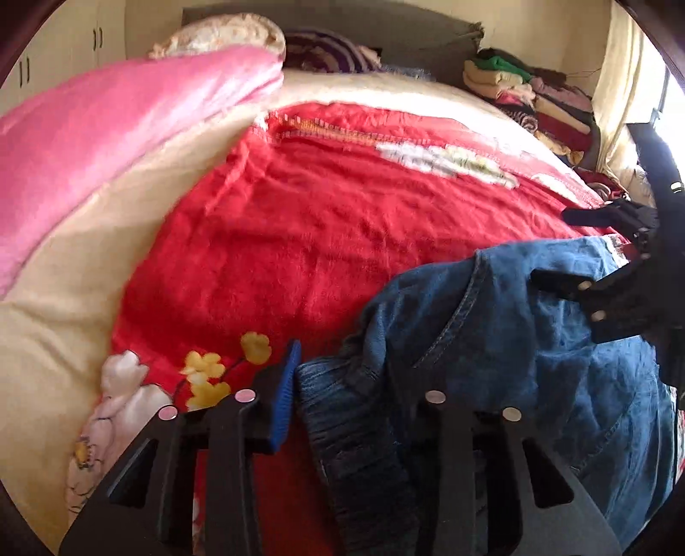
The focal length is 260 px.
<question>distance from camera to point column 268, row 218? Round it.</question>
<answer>16 cm</answer>
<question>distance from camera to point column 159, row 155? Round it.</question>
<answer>29 cm</answer>
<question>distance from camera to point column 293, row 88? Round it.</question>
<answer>61 cm</answer>
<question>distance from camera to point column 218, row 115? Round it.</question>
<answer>41 cm</answer>
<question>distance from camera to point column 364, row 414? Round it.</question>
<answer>9 cm</answer>
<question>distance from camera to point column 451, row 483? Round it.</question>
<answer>4 cm</answer>
